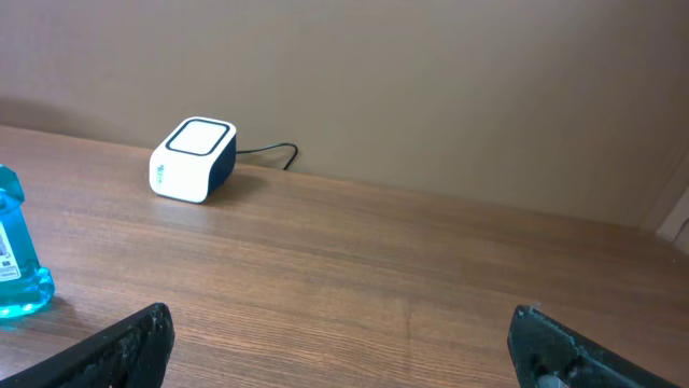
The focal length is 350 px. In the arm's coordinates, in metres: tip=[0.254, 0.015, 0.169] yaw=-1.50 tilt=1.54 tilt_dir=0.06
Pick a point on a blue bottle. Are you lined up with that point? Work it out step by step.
Blue bottle: pixel (27, 286)
Going straight down, the gripper lands: below the image
Offset right in the image ≈ -0.239 m
Offset up in the image ≈ 0.152 m
Image right, in the arm's axes = (cos(yaw), sin(yaw)) = (cos(-1.50), sin(-1.50)) = (0.071, -0.997)
Image up, in the arm's axes = (-sin(yaw), cos(yaw)) = (0.997, 0.071)
Move = offset right · image right + offset up · image up = -0.239 · (0.071, -0.997) + 0.152 · (0.997, 0.071) = (0.135, 0.249) m
Goal = tip + move = (0.254, 0.015) + (0.135, 0.249) = (0.389, 0.264) m
Distance to move = √(0.135² + 0.249²) = 0.283 m
Lined up (within 0.02 m)? 0.283 ≥ 0.02, so no
